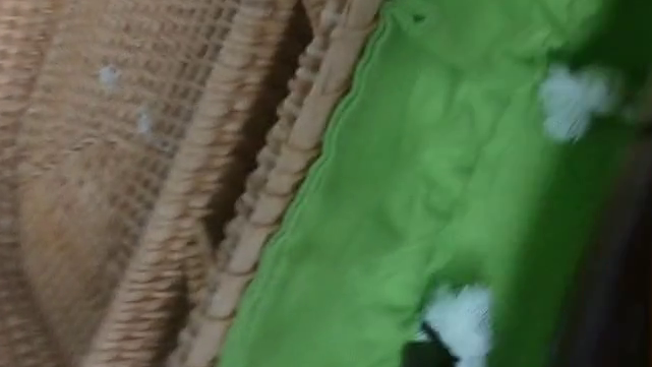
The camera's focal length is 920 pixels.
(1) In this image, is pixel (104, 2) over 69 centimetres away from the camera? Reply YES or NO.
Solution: NO
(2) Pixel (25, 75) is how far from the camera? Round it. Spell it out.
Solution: thirty-seven centimetres
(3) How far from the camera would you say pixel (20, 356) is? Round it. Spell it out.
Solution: thirty-two centimetres
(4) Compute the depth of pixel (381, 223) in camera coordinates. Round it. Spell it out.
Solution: twenty-three centimetres
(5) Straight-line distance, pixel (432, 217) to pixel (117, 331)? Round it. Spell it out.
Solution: nine centimetres
